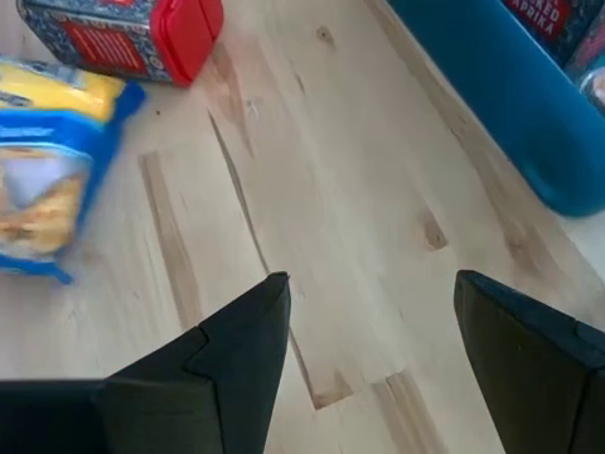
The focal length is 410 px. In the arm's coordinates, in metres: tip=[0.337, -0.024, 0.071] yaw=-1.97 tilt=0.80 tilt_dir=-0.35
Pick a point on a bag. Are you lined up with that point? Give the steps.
Bag: pixel (18, 164)
Where the gripper would land if lowered vertically: (376, 346)
Offset right in the image ≈ -0.158 m
Offset up in the image ≈ 0.072 m
Image right, in the arm's axes = (cos(yaw), sin(yaw)) = (cos(-1.97), sin(-1.97)) = (-0.389, -0.921)
Image up, in the arm's axes = (-sin(yaw), cos(yaw)) = (0.921, -0.389)
Move = offset right × image right + offset up × image up = -0.158 × (-0.389, -0.921) + 0.072 × (0.921, -0.389) = (0.128, 0.118) m
Goal = tip + move = (0.337, -0.024) + (0.128, 0.118) = (0.465, 0.094) m
Distance to move = √(0.128² + 0.118²) = 0.174 m
Lined up (within 0.02 m)? 0.174 ≥ 0.02, so no
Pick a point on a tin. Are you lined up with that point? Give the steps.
Tin: pixel (119, 30)
Where the gripper would land if lowered vertically: (376, 346)
Offset right in the image ≈ -0.125 m
Offset up in the image ≈ 0.147 m
Image right, in the arm's axes = (cos(yaw), sin(yaw)) = (cos(-1.97), sin(-1.97)) = (-0.389, -0.921)
Image up, in the arm's axes = (-sin(yaw), cos(yaw)) = (0.921, -0.389)
Move = offset right × image right + offset up × image up = -0.125 × (-0.389, -0.921) + 0.147 × (0.921, -0.389) = (0.184, 0.058) m
Goal = tip + move = (0.337, -0.024) + (0.184, 0.058) = (0.521, 0.034) m
Distance to move = √(0.184² + 0.058²) = 0.193 m
Lined up (within 0.02 m)? 0.193 ≥ 0.02, so no
